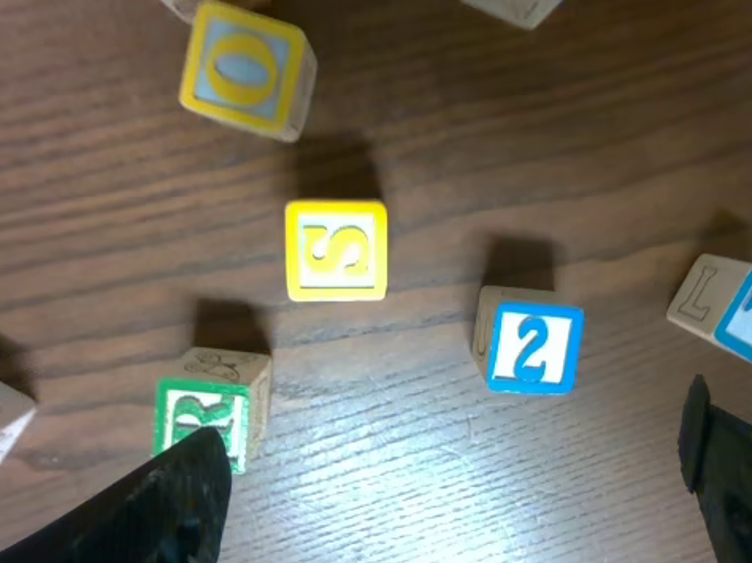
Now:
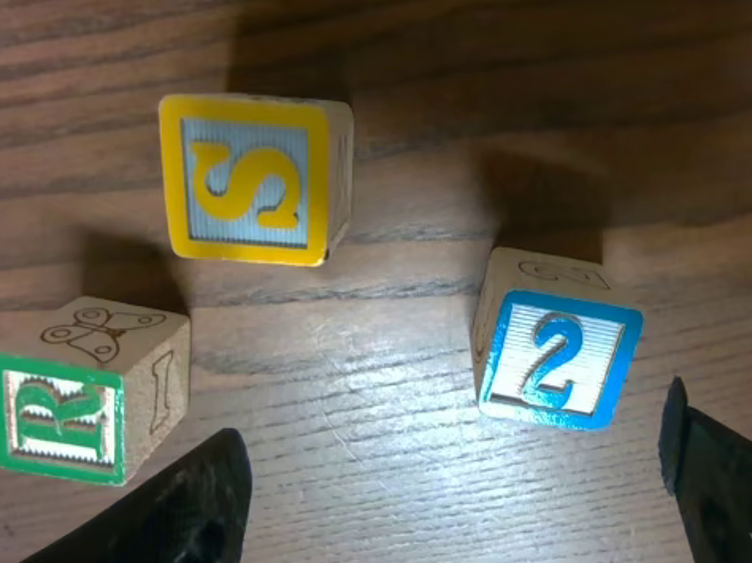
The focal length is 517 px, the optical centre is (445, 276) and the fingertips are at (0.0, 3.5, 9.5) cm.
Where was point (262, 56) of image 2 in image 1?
[320, 176]
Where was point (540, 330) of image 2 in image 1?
[521, 328]
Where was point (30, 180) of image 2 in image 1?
[164, 266]
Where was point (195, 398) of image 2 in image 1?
[273, 420]
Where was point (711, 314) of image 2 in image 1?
[630, 320]
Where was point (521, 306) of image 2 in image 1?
[508, 313]
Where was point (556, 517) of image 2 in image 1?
[546, 460]
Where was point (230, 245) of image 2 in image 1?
[327, 289]
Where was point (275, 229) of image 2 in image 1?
[354, 277]
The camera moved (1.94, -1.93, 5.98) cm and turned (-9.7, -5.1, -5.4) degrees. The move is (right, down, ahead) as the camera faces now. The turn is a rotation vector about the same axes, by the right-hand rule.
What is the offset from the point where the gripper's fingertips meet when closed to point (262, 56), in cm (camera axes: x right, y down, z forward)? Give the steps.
Match in image 1: (320, 176)
Lens distortion: small
Corrected for the turn = (320, 176) rotated by (9.7, 5.1, 5.4) degrees = (377, 74)
Disparity in x = 377 - 262 = 115 px
Pixels from centre = 377 - 445 = -68 px
Depth = (focal length × move right - pixels from centre × move ahead) / disparity = (517 × 1.94 - (-68) × 5.98) / 115 = (1002.98 - (-406.64)) / 115 = 1409.62 / 115 = 12.3 cm
Right of the camera = (x - centre x) × depth / focal length = (262 - 445) × 12.3 / 517 = -4.4 cm
Down from the camera = (y - centre y) × depth / focal length = (56 - 276) × 12.3 / 517 = -5.2 cm
Offset = (right, down, depth) - fingertips = (-4.4, -5.2, 12.3) - (0.0, 3.5, 9.5) = (-4.4, -8.7, 2.8) cm
Would the fingertips close on that exact spot? no
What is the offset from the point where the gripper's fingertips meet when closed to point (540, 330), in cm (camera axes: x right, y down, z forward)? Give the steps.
Match in image 1: (521, 328)
Lens distortion: small
Corrected for the turn = (521, 328) rotated by (9.7, 5.1, 5.4) degrees = (567, 250)
Disparity in y = 250 - 330 = -80 px
Pixels from centre = 250 - 276 = -26 px
Depth = (focal length × move down - pixels from centre × move ahead) / disparity = (517 × (-1.93) - (-26) × 5.98) / (-80) = (-997.81 - (-155.48)) / (-80) = -842.33 / (-80) = 10.5 cm
Right of the camera = (x - centre x) × depth / focal length = (540 - 445) × 10.5 / 517 = 1.9 cm
Down from the camera = (y - centre y) × depth / focal length = (330 - 276) × 10.5 / 517 = 1.1 cm
Offset = (right, down, depth) - fingertips = (1.9, 1.1, 10.5) - (0.0, 3.5, 9.5) = (1.9, -2.4, 1.0) cm
Would the fingertips close on that exact spot? no
